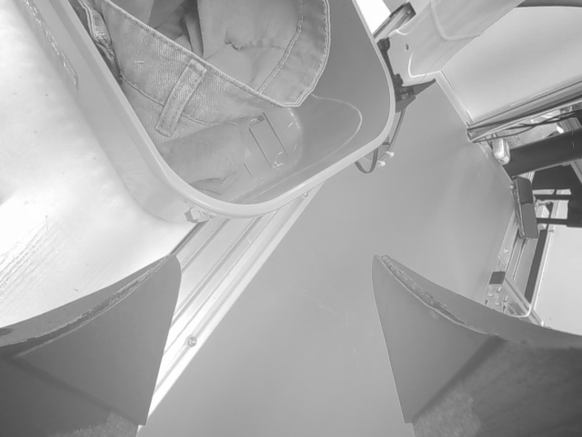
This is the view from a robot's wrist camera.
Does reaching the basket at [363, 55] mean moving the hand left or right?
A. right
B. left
A. right
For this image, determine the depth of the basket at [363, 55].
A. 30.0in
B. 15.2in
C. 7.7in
B. 15.2in
